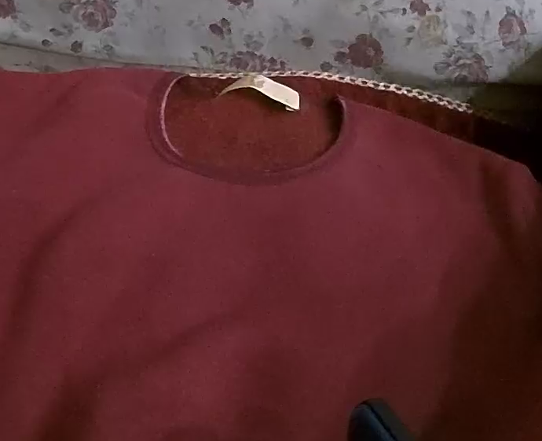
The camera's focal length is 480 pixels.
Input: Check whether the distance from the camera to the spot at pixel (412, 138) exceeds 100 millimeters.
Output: yes
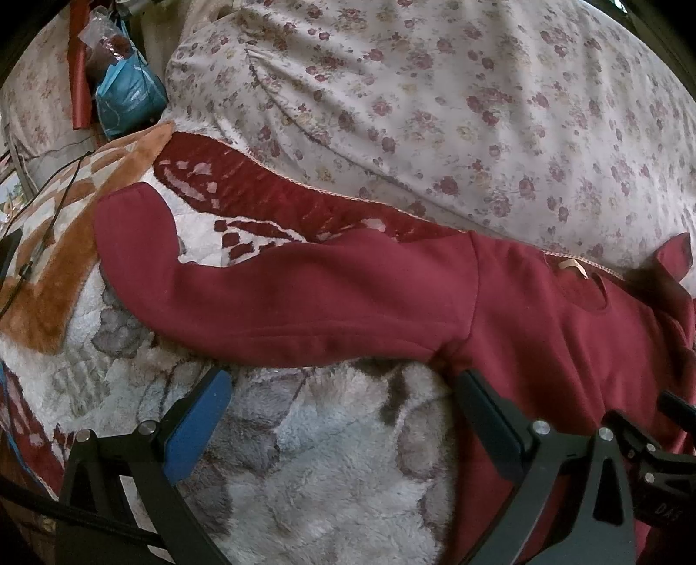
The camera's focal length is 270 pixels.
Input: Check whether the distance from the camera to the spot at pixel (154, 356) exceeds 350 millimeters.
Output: no
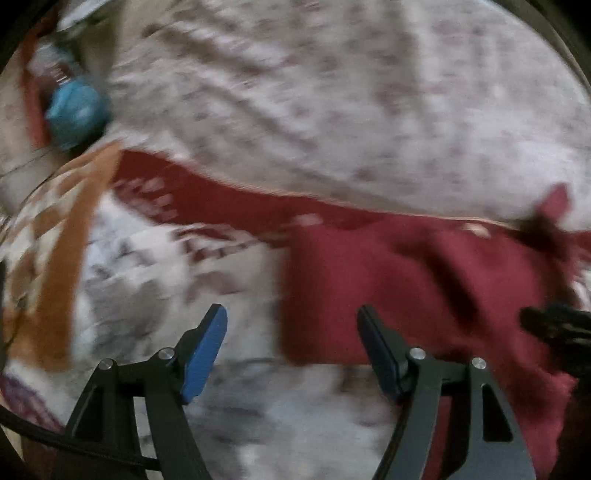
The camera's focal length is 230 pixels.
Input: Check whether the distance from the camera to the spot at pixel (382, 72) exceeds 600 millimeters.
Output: no
